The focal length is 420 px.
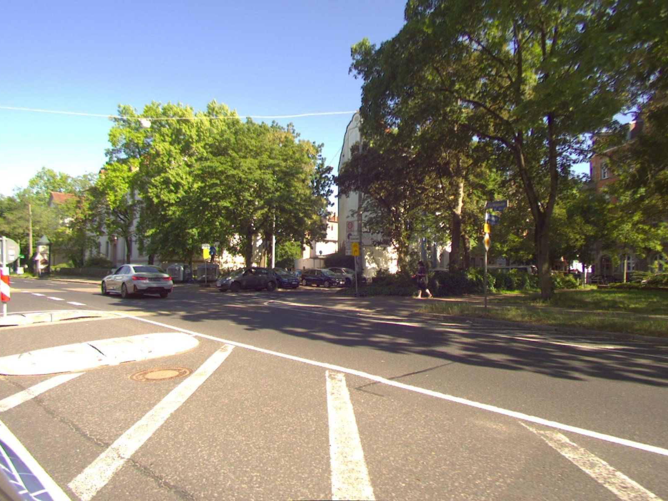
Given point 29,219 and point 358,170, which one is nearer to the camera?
point 358,170

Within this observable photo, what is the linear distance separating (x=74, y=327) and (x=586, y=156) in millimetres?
17033

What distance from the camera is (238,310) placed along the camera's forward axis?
14.4 meters

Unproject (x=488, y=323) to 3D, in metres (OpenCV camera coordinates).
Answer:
(4.36, 2.01, 11.78)

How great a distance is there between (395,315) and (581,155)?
11.2 metres

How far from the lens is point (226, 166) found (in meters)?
25.0

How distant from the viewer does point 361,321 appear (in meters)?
12.0

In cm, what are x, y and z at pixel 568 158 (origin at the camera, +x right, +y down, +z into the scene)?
(855, -327, 1518)

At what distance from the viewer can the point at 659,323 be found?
9819 millimetres

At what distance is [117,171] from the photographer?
132ft

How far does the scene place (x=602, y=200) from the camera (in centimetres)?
3161

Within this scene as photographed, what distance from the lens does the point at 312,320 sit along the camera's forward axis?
471 inches

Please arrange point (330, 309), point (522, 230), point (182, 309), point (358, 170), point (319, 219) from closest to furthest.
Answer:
1. point (182, 309)
2. point (330, 309)
3. point (358, 170)
4. point (522, 230)
5. point (319, 219)

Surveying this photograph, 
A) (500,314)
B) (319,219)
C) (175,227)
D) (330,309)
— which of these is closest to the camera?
(500,314)

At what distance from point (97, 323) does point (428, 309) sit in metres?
9.76

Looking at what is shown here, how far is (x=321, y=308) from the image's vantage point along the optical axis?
16.3 metres

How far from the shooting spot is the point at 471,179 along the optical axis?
2079cm

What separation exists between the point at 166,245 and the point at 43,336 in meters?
30.3

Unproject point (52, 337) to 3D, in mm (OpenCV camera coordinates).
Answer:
(-5725, 1711, 8503)

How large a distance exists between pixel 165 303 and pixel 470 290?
1474cm

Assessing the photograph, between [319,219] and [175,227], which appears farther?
[319,219]

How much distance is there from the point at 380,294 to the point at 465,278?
15.6ft

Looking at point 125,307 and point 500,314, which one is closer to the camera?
point 500,314
